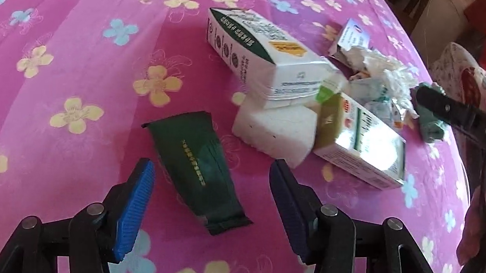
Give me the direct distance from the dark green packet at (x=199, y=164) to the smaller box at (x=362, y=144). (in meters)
0.131m.
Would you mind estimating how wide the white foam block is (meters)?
0.038m.
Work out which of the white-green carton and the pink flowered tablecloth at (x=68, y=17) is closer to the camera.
The white-green carton.
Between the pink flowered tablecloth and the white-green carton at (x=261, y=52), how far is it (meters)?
0.219m.
